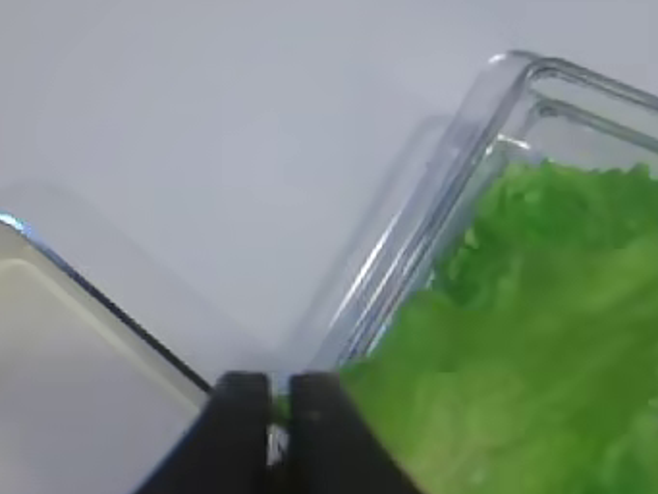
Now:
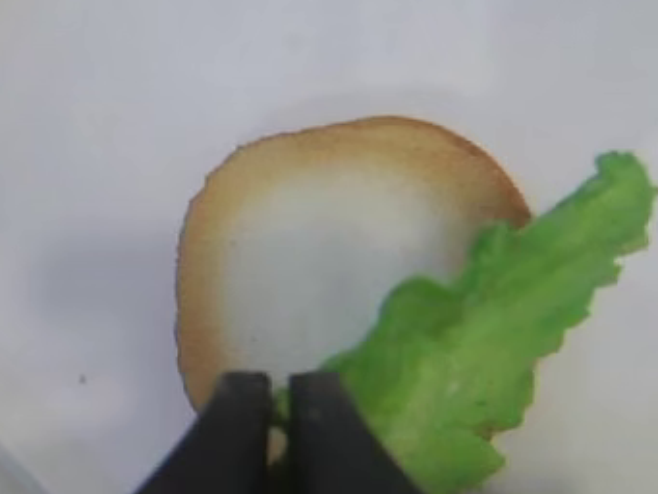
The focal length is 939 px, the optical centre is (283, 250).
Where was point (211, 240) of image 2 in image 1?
out of view
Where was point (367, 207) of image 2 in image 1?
out of view
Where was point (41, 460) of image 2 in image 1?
out of view
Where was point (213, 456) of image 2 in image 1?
on the gripper
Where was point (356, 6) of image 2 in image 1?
out of view
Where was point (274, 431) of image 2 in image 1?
on the gripper
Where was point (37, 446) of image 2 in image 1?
out of view
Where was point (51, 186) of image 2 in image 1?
out of view
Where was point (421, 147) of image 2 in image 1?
out of view
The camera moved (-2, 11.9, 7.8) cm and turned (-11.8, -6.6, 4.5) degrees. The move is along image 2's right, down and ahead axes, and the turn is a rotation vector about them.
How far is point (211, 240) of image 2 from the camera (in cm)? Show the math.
Same point in image 1: out of view, so can't triangulate
Depth by eye: about 24.7 cm
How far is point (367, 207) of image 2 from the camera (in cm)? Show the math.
Same point in image 1: out of view, so can't triangulate
Depth by eye: about 23.1 cm
